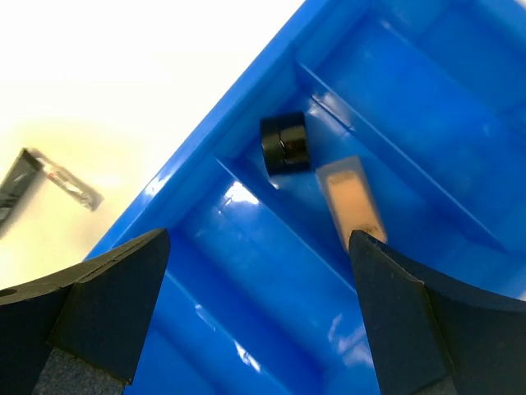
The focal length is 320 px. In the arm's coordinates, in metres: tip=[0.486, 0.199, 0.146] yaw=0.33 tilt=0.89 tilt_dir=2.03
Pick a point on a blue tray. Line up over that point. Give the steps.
Blue tray: at (246, 107)
Where the gripper would land: (278, 224)
Offset right in the picture ≈ -0.018 m
Offset up in the picture ≈ 0.075 m
Picture right, in the arm's axes = (cos(yaw), sin(yaw)) = (cos(0.33), sin(0.33)) = (0.946, 0.324)
Picture up, in the arm's axes = (-sin(yaw), cos(yaw)) = (-0.324, 0.946)
Move = offset right · picture right + offset up · picture up = -0.018 · (0.946, 0.324) + 0.075 · (-0.324, 0.946) = (-0.041, 0.065) m
Target = tip + move = (0.486, 0.199) + (-0.041, 0.065) = (0.445, 0.264) m
Length of the move = √((-0.041)² + 0.065²) = 0.077 m
Already lined up (within 0.02 m)? 0.077 ≥ 0.02, so no
